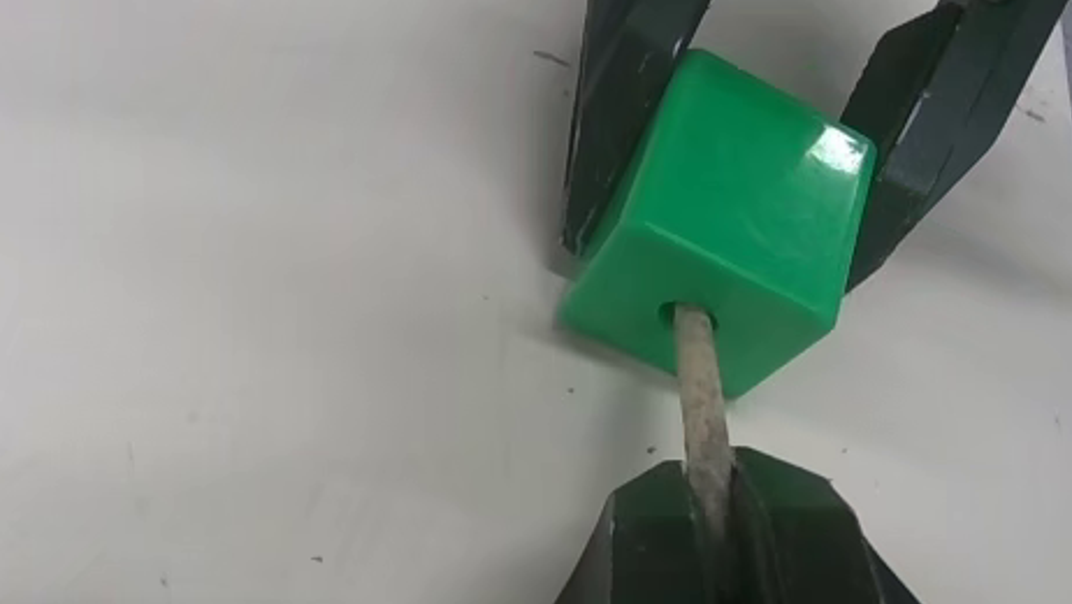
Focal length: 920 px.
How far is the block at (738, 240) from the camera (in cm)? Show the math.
True span ≈ 3.0 cm
Edges: (622, 182), (842, 293)
Span in pixels = √((842 − 622)² + (293 − 182)²) = 246 px
Depth = focal length × true span ÷ span in pixels = 920 × 3.0 ÷ 246 = 11.2 cm
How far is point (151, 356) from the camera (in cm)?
10.8
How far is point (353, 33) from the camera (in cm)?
13.7
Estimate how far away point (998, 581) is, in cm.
13.4
